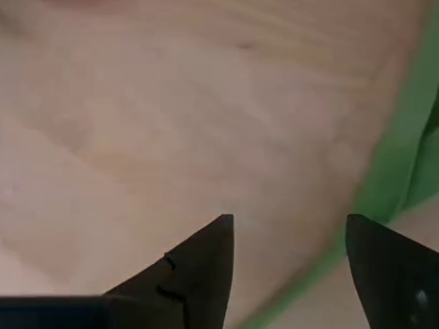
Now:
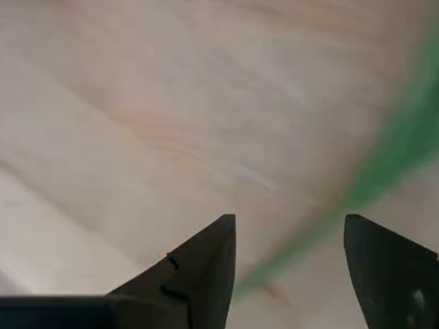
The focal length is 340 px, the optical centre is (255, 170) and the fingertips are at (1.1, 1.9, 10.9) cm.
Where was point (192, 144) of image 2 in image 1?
[171, 187]
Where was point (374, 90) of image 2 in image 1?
[362, 128]
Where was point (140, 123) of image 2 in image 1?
[116, 165]
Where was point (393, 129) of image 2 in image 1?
[383, 166]
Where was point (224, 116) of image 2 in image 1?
[205, 158]
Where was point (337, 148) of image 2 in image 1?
[326, 190]
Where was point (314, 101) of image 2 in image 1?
[300, 140]
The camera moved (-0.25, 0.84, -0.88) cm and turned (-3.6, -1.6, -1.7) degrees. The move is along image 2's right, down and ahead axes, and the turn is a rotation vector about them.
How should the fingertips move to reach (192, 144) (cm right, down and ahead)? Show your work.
Same point in image 1: (171, 187)
Lens distortion: small
Without the rotation = (171, 187) rotated by (3.6, 1.6, 1.7) degrees = (181, 163)
Parallax in y = 163 − 144 = 19 px
Pixels from centre = 163 − 170 = -7 px
Depth = (focal length × move down − pixels from centre × move ahead) / parallax = (340 × 0.84 − (-7) × (-0.88)) / 19 = (285.6 − 6.16) / 19 = 279.44 / 19 = 14.7 cm
Right of the camera = (x − centre x) × depth / focal length = (192 − 255) × 14.7 / 340 = -2.7 cm
Down from the camera = (y − centre y) × depth / focal length = (144 − 170) × 14.7 / 340 = -1.1 cm
From the fingertips = (right, down, depth) − fingertips = (-2.7, -1.1, 14.7) − (1.1, 1.9, 10.9) = (-3.8, -3.0, 3.8) cm
Would the fingertips close on that exact spot? no
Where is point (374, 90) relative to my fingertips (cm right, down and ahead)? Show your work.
Same point in image 1: (362, 128)
Lens distortion: small
Without the rotation = (362, 128) rotated by (3.6, 1.6, 1.7) degrees = (375, 109)
Parallax in y = 109 − 90 = 19 px
Pixels from centre = 109 − 170 = -61 px
Depth = (focal length × move down − pixels from centre × move ahead) / parallax = (340 × 0.84 − (-61) × (-0.88)) / 19 = (285.6 − 53.68) / 19 = 231.92 / 19 = 12.2 cm
Right of the camera = (x − centre x) × depth / focal length = (374 − 255) × 12.2 / 340 = 4.3 cm
Down from the camera = (y − centre y) × depth / focal length = (90 − 170) × 12.2 / 340 = -2.9 cm
From the fingertips = (right, down, depth) − fingertips = (4.3, -2.9, 12.2) − (1.1, 1.9, 10.9) = (3.2, -4.8, 1.3) cm
Would the fingertips close on that exact spot? no
